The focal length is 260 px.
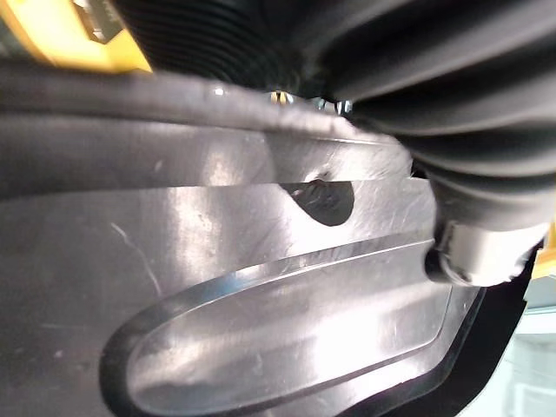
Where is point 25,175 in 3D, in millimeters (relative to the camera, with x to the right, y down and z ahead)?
(-64, -10, 64)

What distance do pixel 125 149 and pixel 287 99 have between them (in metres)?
0.068

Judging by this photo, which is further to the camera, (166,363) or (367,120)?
(166,363)

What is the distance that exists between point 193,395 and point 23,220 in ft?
0.323

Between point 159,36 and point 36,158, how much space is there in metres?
0.062

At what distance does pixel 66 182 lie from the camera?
0.069 m

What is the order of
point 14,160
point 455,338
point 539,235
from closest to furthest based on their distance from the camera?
point 14,160 < point 539,235 < point 455,338

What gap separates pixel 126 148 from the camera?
0.103 m

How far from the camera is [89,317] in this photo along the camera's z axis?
0.082m

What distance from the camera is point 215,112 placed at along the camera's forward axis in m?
0.076

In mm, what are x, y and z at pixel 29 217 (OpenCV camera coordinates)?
(-66, 0, 67)

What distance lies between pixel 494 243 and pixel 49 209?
0.479ft

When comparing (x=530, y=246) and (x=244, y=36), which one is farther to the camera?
(x=530, y=246)

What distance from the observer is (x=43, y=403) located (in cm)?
8.0

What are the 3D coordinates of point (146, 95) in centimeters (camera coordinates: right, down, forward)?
(-3.6, -3.1, 6.8)

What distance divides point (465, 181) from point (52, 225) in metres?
0.119

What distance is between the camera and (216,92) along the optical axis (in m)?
0.074

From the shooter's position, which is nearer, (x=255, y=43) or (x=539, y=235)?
(x=255, y=43)

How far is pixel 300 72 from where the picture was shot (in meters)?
0.062

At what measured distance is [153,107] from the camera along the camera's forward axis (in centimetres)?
7.0

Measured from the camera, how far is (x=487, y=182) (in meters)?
0.102

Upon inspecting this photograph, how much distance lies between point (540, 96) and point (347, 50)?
0.190 ft

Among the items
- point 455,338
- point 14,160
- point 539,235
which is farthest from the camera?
point 455,338
